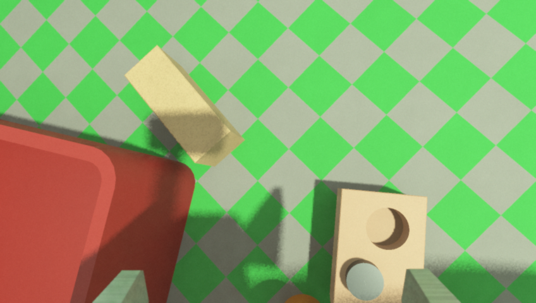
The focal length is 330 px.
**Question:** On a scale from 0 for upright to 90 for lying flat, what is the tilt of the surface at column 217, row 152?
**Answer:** 0°

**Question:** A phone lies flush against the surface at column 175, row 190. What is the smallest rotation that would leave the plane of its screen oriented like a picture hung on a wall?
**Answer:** 0°

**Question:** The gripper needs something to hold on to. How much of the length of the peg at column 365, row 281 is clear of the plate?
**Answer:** 1.0 centimeters

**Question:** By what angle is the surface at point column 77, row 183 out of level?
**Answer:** 0°

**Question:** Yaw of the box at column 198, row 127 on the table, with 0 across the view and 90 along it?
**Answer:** 49°

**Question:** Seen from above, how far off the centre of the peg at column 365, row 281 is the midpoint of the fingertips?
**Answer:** 5.1 centimeters

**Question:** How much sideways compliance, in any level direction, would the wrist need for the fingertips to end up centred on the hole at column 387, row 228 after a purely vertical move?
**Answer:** 5.9 centimeters

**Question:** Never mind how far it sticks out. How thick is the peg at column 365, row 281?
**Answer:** 2.3 centimeters

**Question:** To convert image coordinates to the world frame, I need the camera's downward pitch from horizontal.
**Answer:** 79°

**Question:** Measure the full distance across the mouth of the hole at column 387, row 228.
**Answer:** 2.8 centimeters

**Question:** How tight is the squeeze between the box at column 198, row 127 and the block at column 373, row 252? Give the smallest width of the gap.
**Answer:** 9.1 centimeters

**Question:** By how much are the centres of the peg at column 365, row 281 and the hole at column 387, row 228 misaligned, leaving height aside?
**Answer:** 3.6 centimeters

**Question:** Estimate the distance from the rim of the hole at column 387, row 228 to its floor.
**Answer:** 1.7 centimeters

